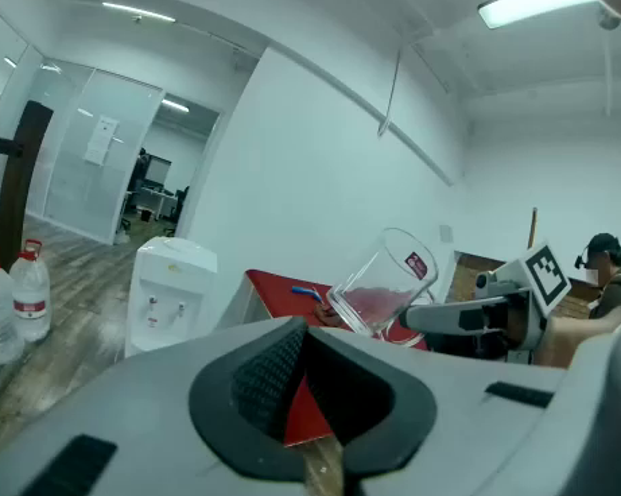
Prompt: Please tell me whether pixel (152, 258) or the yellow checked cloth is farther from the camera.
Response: not in view

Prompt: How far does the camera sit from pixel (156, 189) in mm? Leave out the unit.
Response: 4279

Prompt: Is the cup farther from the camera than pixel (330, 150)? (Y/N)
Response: N

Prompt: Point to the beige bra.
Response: beige bra not visible

